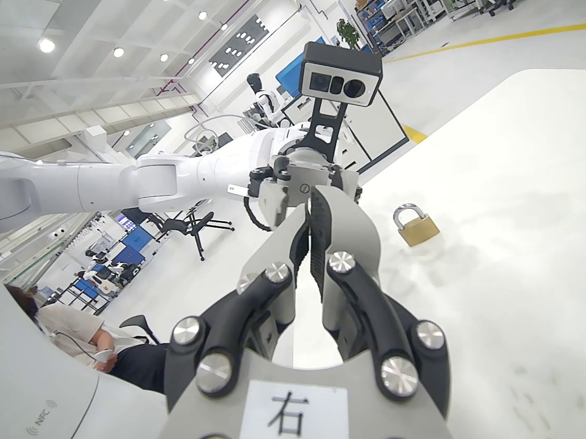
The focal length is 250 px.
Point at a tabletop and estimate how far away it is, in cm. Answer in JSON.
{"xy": [509, 255], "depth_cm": 24.0}
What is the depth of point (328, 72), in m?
0.198
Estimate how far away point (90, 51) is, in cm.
381.7
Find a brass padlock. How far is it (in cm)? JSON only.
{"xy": [416, 225], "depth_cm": 32.6}
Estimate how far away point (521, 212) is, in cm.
26.2
